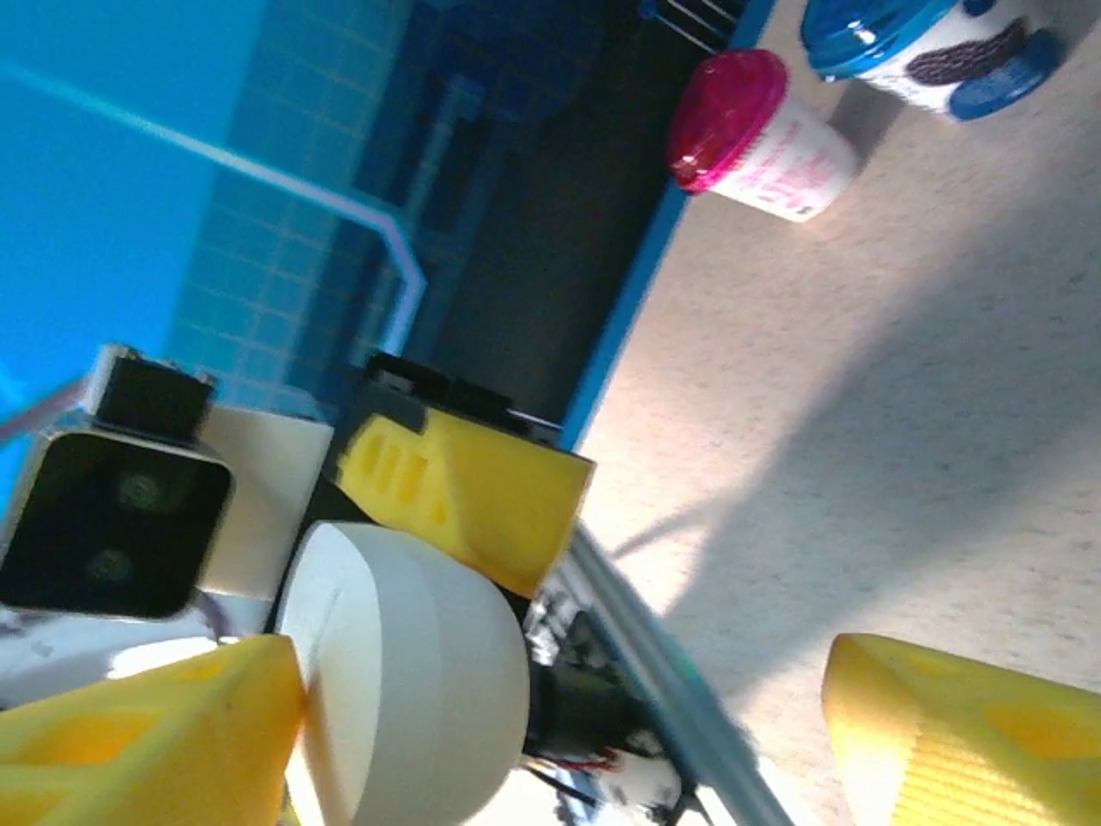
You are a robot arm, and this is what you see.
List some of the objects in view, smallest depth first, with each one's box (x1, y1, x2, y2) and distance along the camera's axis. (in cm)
- blue lidded cup: [800, 0, 1063, 120]; 34.0 cm
- pink lidded cup: [667, 50, 860, 222]; 42.4 cm

